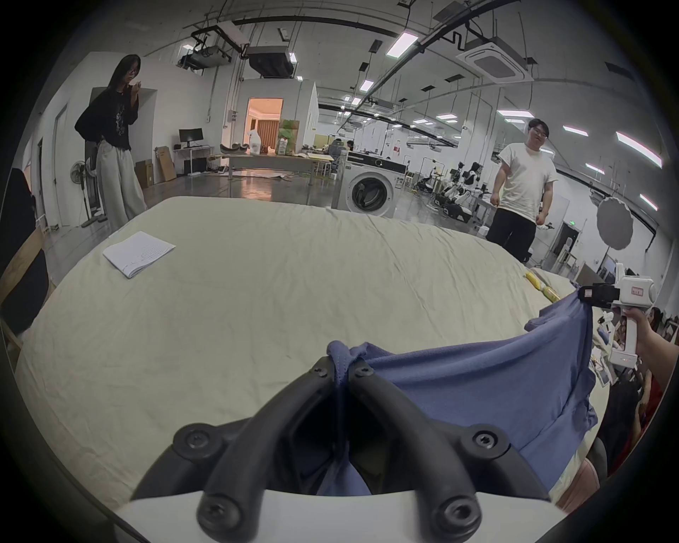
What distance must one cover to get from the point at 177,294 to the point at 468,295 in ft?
2.227

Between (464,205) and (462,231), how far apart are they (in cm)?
144.7

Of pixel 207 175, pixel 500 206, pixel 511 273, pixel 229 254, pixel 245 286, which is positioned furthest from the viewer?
pixel 207 175

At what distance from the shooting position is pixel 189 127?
135.97 inches

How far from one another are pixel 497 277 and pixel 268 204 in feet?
3.193

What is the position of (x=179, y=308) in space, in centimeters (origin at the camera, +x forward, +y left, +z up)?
(26.5, 27.1, -6.1)

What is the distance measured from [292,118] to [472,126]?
19.421ft

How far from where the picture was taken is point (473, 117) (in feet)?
14.607

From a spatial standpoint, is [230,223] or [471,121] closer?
[230,223]

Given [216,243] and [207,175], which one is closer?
[216,243]

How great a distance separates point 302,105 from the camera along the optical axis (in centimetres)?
464.8

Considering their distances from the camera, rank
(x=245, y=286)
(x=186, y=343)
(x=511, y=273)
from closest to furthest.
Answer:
(x=186, y=343) < (x=245, y=286) < (x=511, y=273)

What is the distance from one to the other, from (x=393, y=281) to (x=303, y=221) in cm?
38.7

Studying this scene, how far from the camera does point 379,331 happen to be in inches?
12.97

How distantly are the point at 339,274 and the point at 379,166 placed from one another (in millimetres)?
1606

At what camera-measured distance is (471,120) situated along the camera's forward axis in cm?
457.1

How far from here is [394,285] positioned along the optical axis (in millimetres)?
453

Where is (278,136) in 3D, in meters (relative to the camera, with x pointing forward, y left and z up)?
(1.329, 0.493, 1.094)

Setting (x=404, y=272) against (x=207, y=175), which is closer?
(x=404, y=272)

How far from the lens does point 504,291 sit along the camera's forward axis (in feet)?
1.796

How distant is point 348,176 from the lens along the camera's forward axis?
1.702 m

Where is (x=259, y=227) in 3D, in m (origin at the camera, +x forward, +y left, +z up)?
(0.570, 0.247, 0.135)

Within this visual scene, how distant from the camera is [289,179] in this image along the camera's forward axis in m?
4.402
